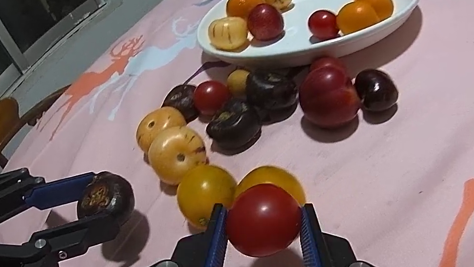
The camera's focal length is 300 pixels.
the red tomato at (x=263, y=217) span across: 3.0 cm
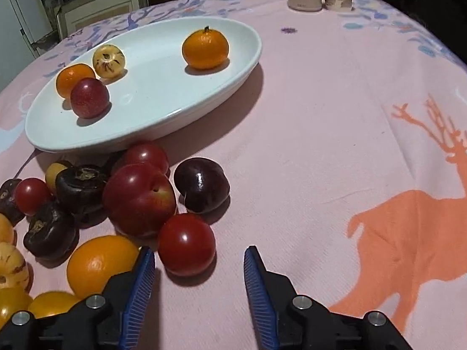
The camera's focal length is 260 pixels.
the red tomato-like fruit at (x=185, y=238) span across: 2.7 cm
